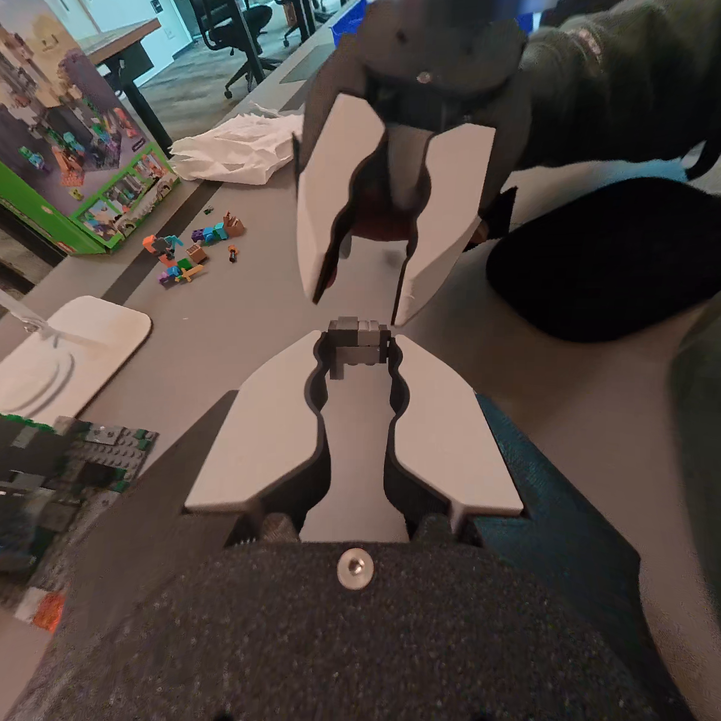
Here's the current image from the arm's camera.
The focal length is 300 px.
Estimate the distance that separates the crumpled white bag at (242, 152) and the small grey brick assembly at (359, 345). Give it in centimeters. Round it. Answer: 47 cm
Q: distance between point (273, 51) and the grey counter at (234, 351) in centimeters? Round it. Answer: 500 cm
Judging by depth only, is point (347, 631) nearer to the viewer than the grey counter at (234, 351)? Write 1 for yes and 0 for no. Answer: 1
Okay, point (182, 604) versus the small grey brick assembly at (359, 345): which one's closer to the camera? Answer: Point (182, 604)
